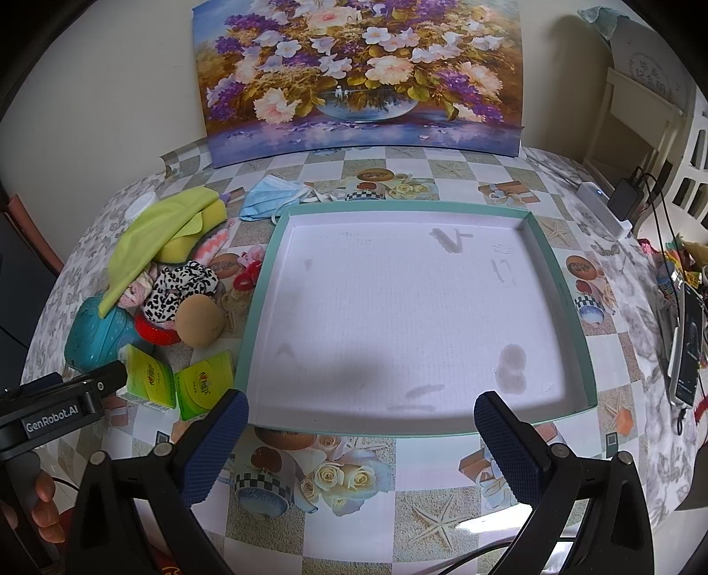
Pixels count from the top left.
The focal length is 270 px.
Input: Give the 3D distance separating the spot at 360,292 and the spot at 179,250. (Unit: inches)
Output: Approximately 7.4 inches
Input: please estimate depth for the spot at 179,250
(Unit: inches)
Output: Approximately 8.8 inches
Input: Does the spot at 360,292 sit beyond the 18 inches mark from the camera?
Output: No
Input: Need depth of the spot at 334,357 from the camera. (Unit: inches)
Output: Approximately 8.7 inches
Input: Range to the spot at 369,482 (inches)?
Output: Approximately 6.7 inches
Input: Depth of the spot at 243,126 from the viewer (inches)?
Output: Approximately 14.9 inches
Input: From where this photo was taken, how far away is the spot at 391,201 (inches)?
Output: Approximately 11.0 inches
